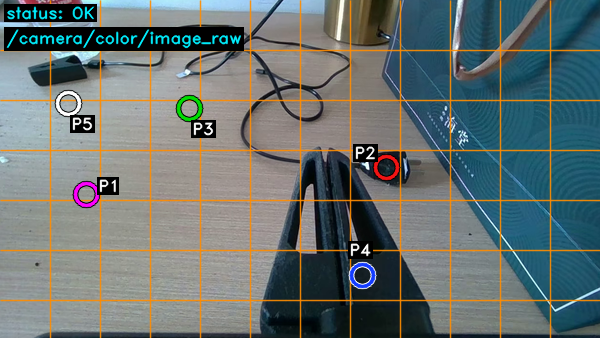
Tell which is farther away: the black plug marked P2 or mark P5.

Mark P5.

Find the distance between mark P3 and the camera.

Roughly 0.372 m.

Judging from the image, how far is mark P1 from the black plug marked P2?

Roughly 0.281 m.

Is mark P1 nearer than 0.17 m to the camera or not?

No.

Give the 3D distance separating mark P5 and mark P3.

Roughly 0.151 m.

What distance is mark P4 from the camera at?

Roughly 0.075 m.

